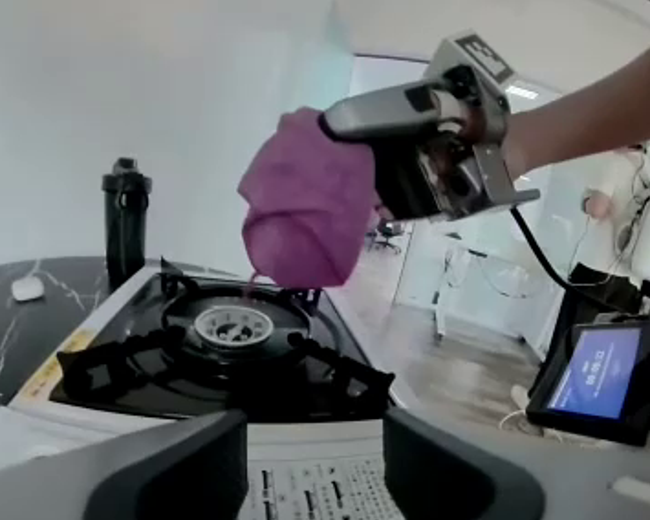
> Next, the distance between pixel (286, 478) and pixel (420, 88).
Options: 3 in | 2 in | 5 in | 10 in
10 in
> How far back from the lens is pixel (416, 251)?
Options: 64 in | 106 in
106 in
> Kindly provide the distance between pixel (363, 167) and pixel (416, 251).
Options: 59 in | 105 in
105 in
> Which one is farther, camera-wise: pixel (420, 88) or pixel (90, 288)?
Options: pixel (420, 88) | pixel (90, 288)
pixel (90, 288)
